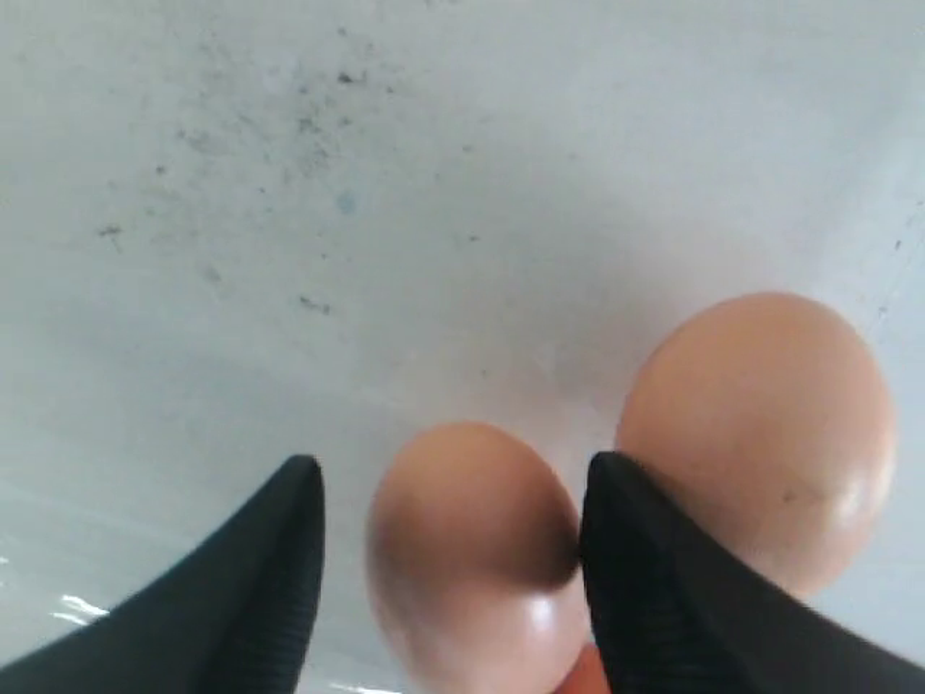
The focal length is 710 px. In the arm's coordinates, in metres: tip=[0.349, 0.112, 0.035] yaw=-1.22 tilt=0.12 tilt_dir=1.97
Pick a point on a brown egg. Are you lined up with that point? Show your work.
Brown egg: at (477, 592)
Going straight down, the gripper lands at: (457, 505)
Offset right in the picture ≈ 0.004 m
Offset up in the picture ≈ -0.006 m
Picture right, in the arm's axes = (cos(yaw), sin(yaw)) = (cos(-1.22), sin(-1.22)) = (0.344, -0.939)
Picture up, in the arm's axes = (-sin(yaw), cos(yaw)) = (0.939, 0.344)
Move = offset right · picture right + offset up · picture up = 0.004 · (0.344, -0.939) + (-0.006) · (0.939, 0.344) = (-0.004, -0.006) m
Target = tip + move = (0.349, 0.112) + (-0.004, -0.006) = (0.345, 0.106) m
Distance to move = √((-0.004)² + (-0.006)²) = 0.007 m
Lined up (within 0.02 m)? 0.007 < 0.02, so yes
